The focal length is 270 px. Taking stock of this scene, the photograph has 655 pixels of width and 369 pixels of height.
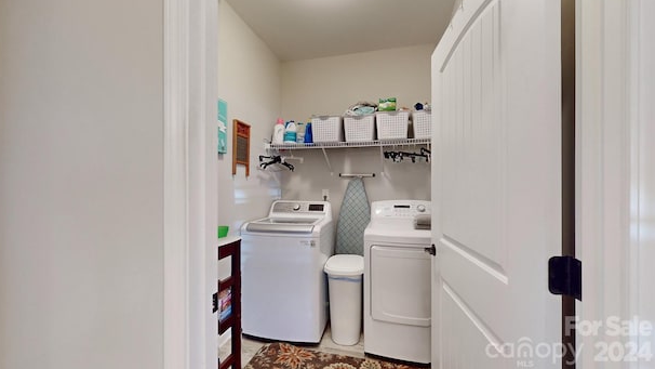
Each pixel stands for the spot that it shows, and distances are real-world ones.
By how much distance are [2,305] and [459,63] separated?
1.77 meters

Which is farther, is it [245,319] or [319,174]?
[319,174]

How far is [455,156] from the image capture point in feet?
3.52

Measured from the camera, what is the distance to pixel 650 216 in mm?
455

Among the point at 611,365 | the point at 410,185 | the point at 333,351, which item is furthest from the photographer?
the point at 410,185

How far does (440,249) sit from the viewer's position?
124cm

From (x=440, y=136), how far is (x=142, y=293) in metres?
1.26

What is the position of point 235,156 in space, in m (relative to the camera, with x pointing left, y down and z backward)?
(0.72, -0.22, -2.08)

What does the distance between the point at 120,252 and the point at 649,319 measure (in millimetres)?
1129

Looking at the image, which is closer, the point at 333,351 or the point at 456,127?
the point at 456,127

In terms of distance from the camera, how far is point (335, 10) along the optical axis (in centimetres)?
208

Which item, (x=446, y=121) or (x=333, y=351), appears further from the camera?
(x=333, y=351)

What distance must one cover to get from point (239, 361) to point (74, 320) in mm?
942

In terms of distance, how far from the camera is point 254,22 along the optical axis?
2240 mm

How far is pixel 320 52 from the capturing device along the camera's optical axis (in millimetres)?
2698

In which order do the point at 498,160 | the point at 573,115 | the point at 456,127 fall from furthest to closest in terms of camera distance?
the point at 456,127, the point at 498,160, the point at 573,115

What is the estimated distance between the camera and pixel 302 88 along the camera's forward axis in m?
2.86

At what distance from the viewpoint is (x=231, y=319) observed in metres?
1.36

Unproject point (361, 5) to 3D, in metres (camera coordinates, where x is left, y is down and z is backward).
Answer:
(-0.26, -1.36, -2.03)

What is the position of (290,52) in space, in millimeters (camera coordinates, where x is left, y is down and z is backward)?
(375, -1339, -2706)

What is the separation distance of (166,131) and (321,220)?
175 centimetres

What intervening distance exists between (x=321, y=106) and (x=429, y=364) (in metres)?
2.39

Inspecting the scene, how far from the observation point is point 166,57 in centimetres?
64
